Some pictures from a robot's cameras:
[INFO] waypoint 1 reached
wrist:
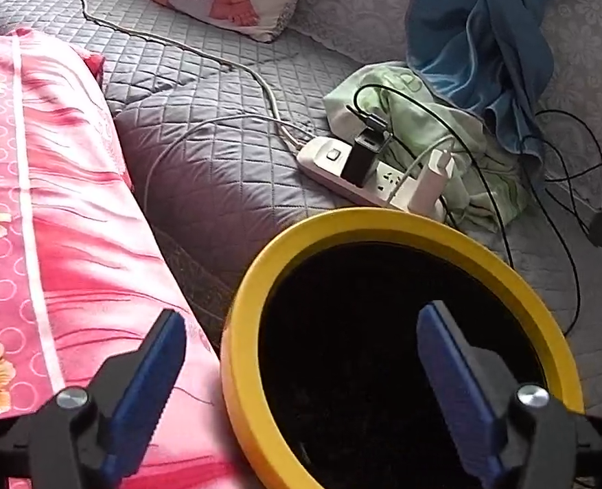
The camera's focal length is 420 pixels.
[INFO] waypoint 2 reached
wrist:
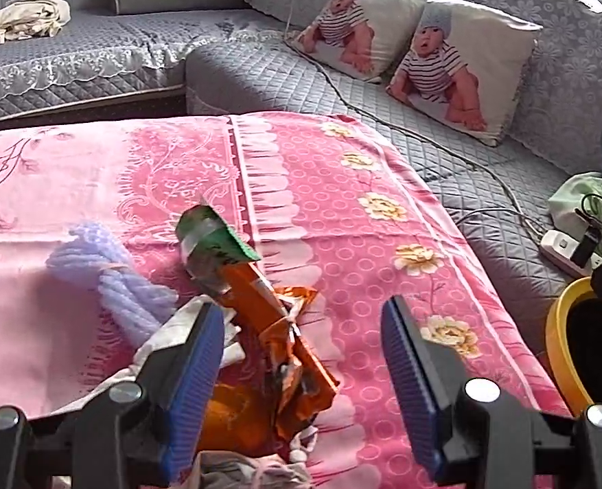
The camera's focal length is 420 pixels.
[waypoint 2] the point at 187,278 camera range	33.8 cm
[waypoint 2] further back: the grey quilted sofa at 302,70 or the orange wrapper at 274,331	the grey quilted sofa
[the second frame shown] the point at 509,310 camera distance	59.7 cm
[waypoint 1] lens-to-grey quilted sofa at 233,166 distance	49.4 cm
